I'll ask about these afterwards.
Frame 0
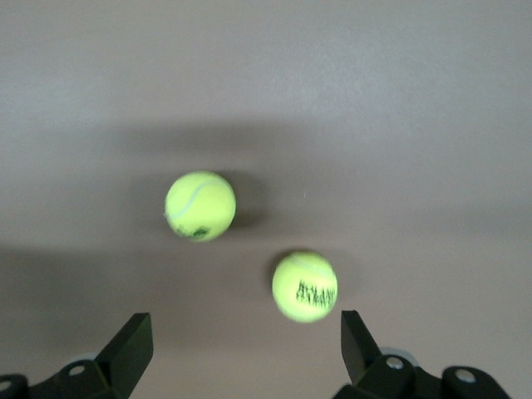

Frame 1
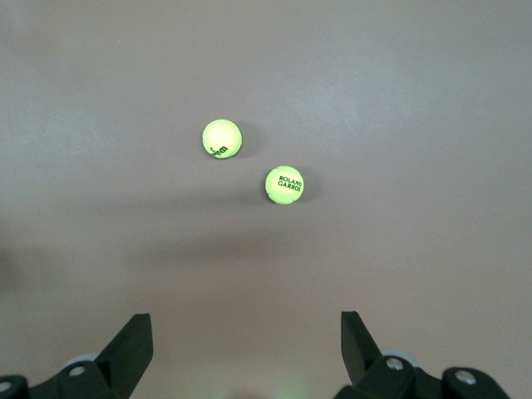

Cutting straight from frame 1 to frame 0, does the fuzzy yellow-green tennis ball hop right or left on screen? left
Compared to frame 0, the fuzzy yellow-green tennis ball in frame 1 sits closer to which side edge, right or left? right
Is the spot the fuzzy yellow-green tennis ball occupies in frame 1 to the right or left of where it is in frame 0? right
